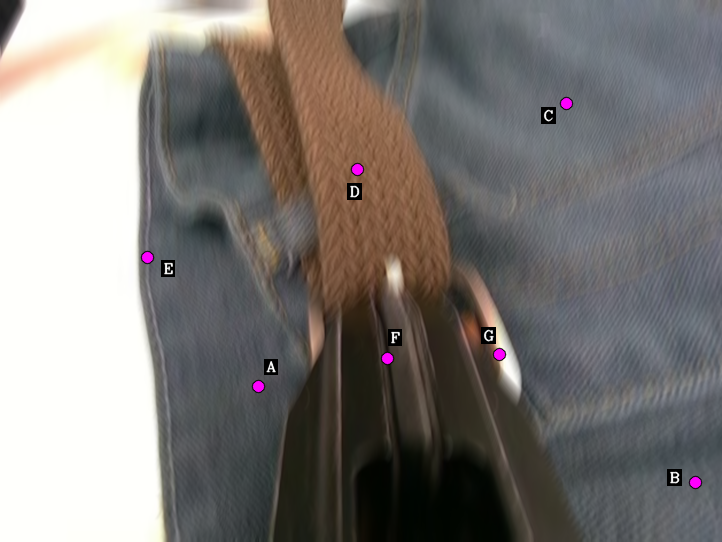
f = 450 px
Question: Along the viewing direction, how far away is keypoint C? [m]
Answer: approximately 0.161 m

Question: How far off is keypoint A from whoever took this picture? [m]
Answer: approximately 0.104 m

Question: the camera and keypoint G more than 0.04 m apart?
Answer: yes

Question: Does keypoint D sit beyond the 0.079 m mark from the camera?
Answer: yes

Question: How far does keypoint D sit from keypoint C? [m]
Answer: approximately 0.101 m

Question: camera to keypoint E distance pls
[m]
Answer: approximately 0.134 m

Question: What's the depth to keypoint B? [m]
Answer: approximately 0.080 m

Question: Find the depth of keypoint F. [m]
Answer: approximately 0.068 m

